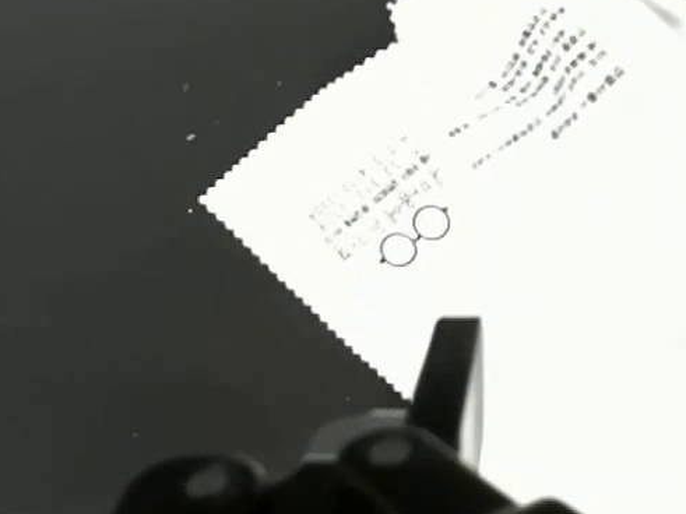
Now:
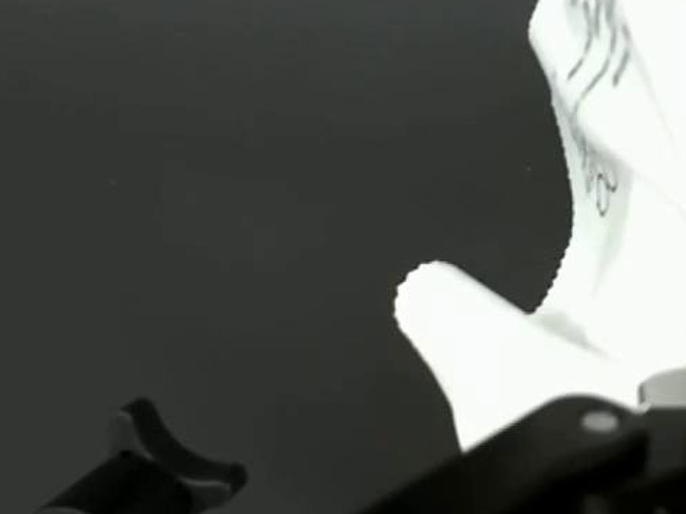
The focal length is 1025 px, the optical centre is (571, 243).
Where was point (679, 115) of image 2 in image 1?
moved
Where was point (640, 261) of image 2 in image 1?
moved
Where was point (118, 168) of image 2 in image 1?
out of view
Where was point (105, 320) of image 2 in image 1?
out of view
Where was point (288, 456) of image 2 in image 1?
out of view
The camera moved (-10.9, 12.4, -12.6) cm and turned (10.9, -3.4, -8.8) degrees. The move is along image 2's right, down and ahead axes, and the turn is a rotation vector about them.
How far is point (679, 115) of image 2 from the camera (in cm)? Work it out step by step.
In image 1: it moved, so can't triangulate
Estimated depth ≈ 16.2 cm
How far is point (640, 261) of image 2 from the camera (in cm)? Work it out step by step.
In image 1: it moved, so can't triangulate
Estimated depth ≈ 17.2 cm
